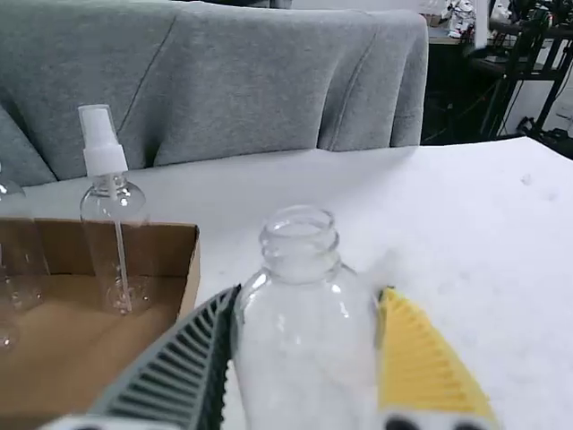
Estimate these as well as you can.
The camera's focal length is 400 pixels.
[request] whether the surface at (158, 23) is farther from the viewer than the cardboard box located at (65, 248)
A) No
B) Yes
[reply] B
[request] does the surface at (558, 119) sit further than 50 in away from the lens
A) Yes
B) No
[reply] A
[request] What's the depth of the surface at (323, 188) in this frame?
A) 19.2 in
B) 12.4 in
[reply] A
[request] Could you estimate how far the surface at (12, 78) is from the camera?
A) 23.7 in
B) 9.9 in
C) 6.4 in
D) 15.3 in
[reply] D
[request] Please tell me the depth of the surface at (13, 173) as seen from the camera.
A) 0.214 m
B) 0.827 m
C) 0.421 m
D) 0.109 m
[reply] C
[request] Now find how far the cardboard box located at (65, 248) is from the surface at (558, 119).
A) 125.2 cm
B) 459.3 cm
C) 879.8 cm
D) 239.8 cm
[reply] D
